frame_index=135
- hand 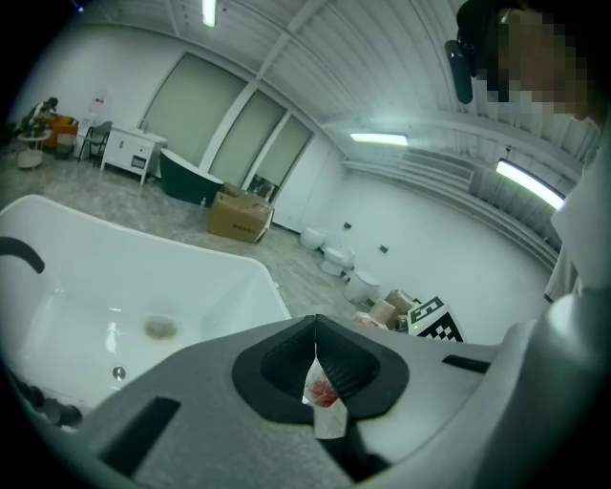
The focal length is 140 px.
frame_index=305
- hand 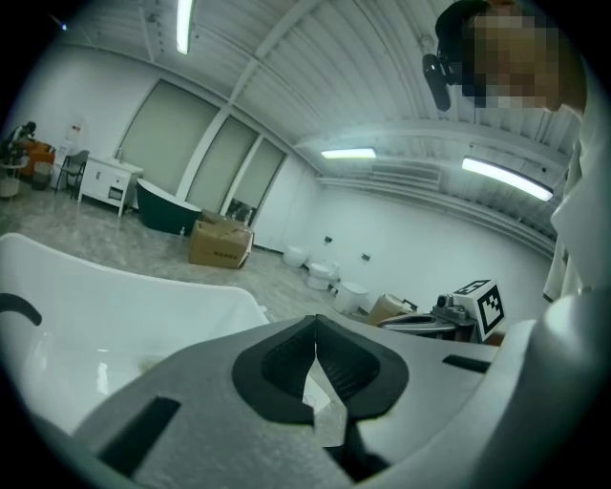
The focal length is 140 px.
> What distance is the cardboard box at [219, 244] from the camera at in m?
Approximately 1.78m
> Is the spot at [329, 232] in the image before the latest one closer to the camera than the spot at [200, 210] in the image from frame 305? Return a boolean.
False
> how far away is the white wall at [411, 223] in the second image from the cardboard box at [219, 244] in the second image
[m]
Approximately 3.41m
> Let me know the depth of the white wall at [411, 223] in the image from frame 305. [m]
Approximately 2.54m
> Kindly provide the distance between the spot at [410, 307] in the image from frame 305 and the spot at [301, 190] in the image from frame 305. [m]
Approximately 3.81m
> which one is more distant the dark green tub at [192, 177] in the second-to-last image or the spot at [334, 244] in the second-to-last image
The spot at [334, 244] in the second-to-last image
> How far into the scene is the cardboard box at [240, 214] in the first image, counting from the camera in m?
Approximately 1.85m
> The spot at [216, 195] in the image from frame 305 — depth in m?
Approximately 2.86m
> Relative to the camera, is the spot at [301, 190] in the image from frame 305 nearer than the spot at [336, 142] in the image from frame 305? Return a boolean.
False
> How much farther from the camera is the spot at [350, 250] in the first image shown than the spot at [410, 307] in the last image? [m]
1.03m
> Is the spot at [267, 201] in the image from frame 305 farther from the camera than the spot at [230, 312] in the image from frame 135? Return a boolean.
True
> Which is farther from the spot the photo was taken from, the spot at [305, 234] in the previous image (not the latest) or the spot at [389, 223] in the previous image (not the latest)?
The spot at [305, 234] in the previous image (not the latest)
